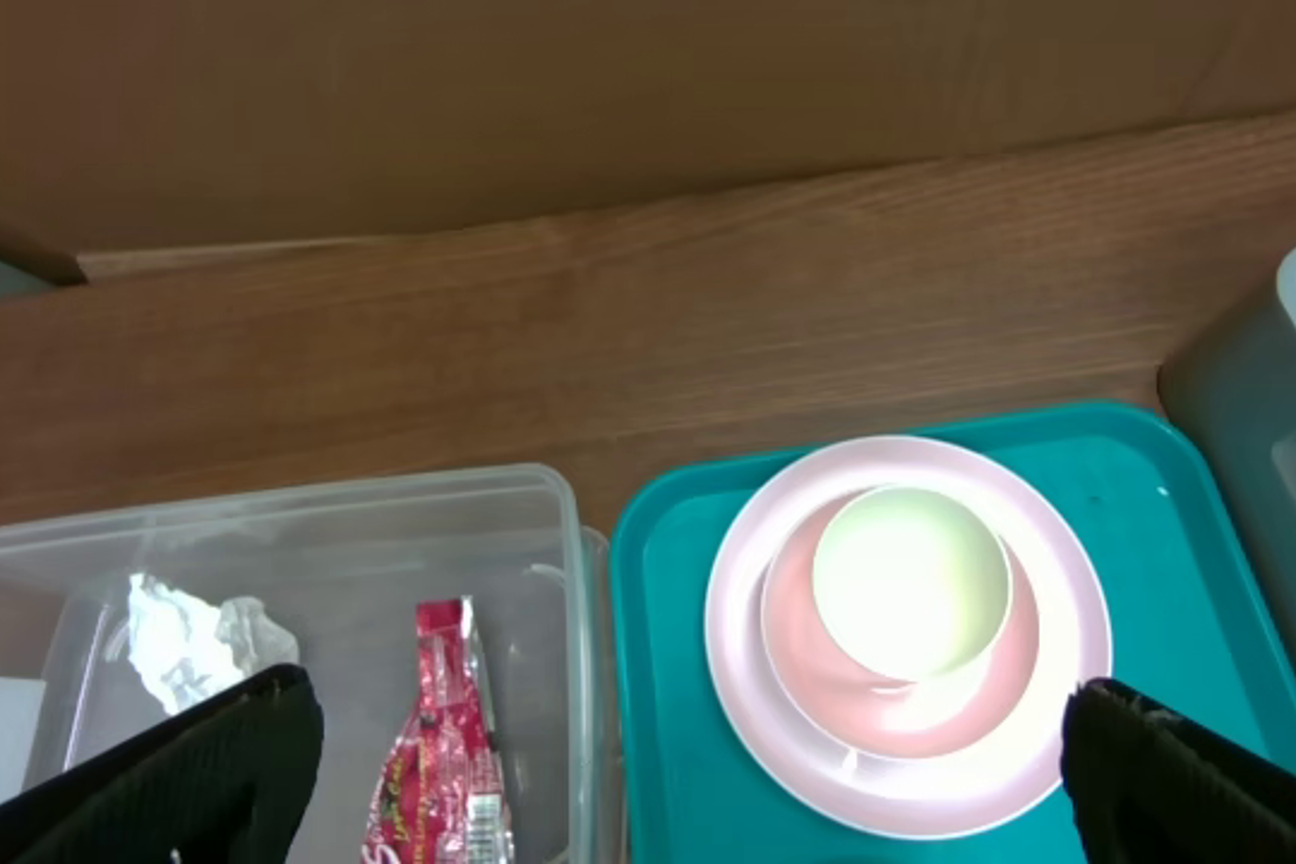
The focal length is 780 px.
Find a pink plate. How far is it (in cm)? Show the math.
Pixel: (946, 795)
Edge pixels: (821, 810), (984, 460)
Size in pixels = √((984 − 821)² + (810 − 460)²) = 386 px
Physical size ≈ 18.2 cm
Depth = focal length × physical size / size in pixels = 780 × 18.2 / 386 = 36.8 cm
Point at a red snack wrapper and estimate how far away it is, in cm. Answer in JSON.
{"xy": [440, 819], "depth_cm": 35.7}
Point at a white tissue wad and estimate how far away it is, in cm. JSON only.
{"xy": [200, 646], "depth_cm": 36.0}
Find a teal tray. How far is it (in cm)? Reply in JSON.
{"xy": [1107, 459], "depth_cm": 40.2}
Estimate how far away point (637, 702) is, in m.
0.38
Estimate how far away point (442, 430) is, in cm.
46.5
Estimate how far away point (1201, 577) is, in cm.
37.5
